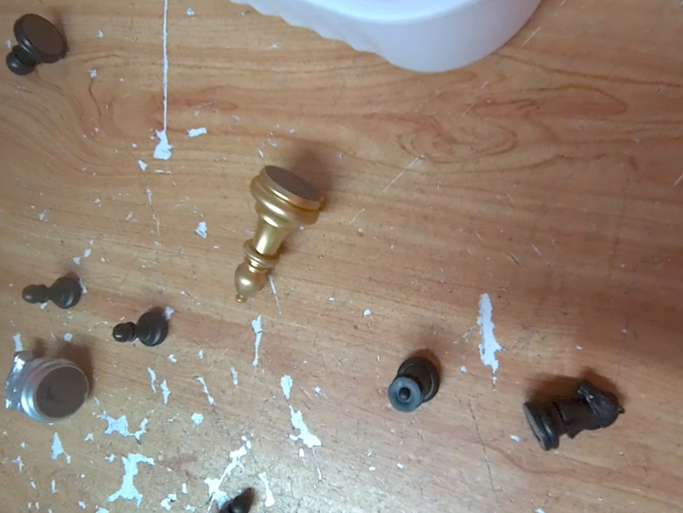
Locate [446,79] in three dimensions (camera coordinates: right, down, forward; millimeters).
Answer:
(43, -65, 188)

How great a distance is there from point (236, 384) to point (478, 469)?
114 millimetres

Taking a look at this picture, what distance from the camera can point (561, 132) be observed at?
0.169 m

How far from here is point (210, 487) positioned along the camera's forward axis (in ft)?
0.703

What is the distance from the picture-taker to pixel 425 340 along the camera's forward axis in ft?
0.598

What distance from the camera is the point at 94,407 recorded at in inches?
9.55

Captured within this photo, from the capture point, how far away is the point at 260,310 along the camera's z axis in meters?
0.210

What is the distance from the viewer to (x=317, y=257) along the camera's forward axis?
20.2cm

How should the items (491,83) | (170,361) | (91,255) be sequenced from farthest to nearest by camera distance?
(91,255) → (170,361) → (491,83)

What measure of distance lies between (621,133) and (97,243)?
0.808 feet

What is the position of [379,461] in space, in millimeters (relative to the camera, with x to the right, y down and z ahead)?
(16, 82, 186)

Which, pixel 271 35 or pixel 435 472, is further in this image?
pixel 271 35

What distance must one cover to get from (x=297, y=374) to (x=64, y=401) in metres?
0.123

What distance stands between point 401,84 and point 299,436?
0.485 feet

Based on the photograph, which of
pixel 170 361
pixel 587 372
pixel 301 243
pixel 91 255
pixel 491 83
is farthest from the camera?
pixel 91 255

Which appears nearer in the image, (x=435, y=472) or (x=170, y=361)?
(x=435, y=472)

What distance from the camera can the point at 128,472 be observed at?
0.232 meters

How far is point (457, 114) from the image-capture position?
7.24 inches

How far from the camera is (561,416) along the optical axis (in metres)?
0.151

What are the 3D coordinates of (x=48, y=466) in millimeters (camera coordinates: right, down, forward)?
(-162, 109, 252)

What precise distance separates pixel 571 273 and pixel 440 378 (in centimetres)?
6.3
